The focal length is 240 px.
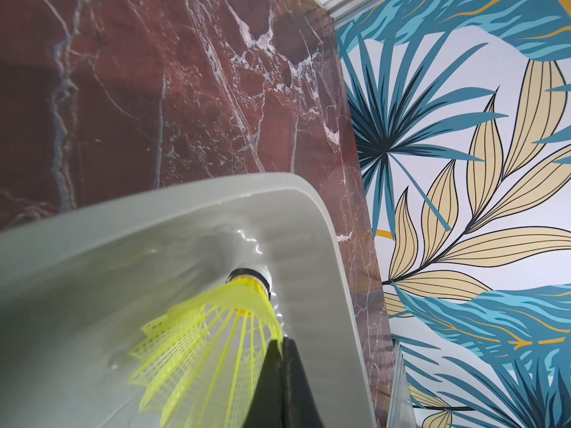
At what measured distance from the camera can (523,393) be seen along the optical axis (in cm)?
52.5

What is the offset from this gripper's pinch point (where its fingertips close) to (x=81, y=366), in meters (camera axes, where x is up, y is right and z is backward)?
(-0.008, -0.081, 0.000)

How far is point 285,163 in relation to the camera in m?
0.25

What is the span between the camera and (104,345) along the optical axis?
0.10m

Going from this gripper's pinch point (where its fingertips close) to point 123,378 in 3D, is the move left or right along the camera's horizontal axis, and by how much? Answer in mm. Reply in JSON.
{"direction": "left", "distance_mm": 71}

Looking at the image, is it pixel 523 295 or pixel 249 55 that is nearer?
pixel 249 55

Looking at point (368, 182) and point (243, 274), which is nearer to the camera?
point (243, 274)

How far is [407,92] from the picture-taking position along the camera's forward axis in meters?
0.47

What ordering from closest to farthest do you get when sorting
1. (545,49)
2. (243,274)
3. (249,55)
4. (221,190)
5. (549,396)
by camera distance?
(221,190) → (243,274) → (249,55) → (545,49) → (549,396)

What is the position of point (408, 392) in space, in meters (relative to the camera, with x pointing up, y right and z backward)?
(-0.448, 0.327, -0.648)

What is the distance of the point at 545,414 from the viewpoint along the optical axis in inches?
20.25

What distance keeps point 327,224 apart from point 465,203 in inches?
17.56

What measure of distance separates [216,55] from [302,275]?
0.561ft

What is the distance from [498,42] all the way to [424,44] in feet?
0.35

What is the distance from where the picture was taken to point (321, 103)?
0.35 m

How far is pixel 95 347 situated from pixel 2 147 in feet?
0.26

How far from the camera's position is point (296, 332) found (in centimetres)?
21.1

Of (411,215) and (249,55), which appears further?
(411,215)

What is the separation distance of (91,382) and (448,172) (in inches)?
22.23

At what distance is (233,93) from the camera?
0.628 ft

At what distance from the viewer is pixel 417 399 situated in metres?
0.67

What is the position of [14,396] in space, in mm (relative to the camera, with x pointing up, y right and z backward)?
(-58, -93, -80)

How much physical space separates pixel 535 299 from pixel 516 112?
32.8 centimetres

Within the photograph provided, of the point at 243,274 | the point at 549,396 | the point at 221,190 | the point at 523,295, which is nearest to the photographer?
the point at 221,190

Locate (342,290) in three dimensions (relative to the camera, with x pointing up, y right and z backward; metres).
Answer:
(-0.053, 0.043, -0.180)

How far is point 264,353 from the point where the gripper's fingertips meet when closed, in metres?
0.04

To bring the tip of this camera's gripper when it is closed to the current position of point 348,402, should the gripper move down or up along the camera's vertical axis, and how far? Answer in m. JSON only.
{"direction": "down", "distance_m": 0.103}
